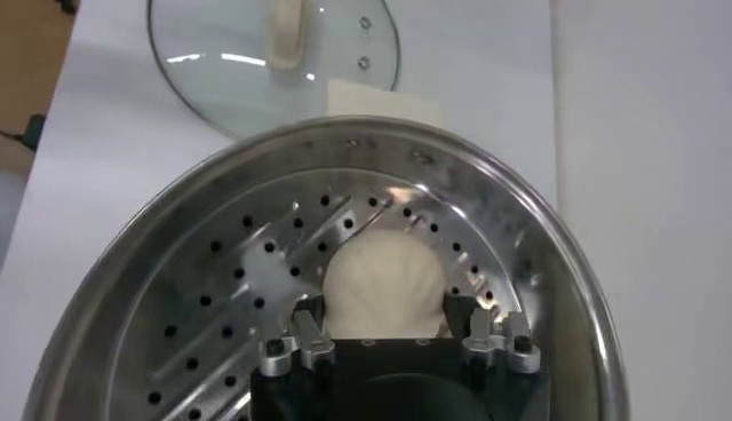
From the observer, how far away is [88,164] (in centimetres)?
35.7

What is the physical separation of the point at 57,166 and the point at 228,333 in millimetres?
263

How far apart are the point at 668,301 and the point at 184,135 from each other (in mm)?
545

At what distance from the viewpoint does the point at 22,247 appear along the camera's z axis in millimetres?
329

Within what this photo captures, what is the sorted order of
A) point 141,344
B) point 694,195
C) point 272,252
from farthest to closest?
point 694,195 > point 272,252 > point 141,344

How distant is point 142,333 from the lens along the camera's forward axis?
21.1cm

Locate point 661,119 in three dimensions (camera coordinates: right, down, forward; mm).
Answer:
(344, -115, 438)

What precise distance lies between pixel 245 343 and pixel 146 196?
0.719ft

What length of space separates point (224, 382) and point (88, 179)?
0.260m

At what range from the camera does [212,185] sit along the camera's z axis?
212 millimetres

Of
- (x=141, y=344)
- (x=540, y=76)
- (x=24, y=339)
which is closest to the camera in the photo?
(x=141, y=344)

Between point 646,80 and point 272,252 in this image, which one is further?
point 646,80

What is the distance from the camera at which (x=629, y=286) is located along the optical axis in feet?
1.460

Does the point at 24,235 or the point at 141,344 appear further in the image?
the point at 24,235

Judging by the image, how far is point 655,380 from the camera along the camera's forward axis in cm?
39.8

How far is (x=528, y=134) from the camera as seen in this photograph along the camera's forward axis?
52.0 centimetres

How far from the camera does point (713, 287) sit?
14.69 inches

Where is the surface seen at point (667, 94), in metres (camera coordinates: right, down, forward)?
(0.348, -0.143, 0.435)

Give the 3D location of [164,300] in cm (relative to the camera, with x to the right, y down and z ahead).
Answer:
(-12.0, 4.9, 21.9)

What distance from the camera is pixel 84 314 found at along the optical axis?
0.506 feet

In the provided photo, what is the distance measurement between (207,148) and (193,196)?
0.214m

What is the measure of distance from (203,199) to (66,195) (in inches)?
8.94

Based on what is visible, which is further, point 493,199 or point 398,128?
point 493,199
